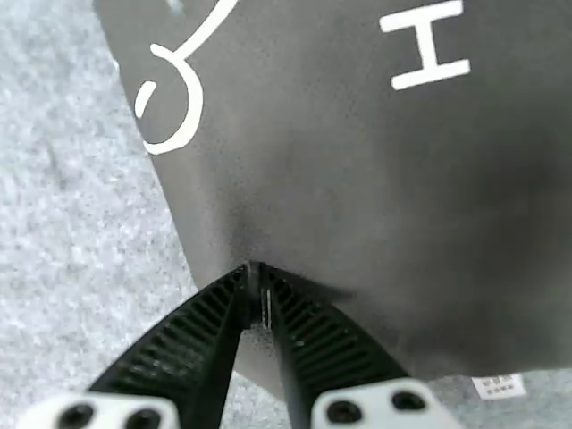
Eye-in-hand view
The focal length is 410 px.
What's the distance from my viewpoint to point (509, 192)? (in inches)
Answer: 4.6
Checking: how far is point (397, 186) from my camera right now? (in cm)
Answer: 11.9
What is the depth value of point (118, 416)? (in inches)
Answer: 2.8
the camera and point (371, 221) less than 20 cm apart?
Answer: yes
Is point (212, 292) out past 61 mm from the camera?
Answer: yes
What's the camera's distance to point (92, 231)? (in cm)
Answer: 13.9
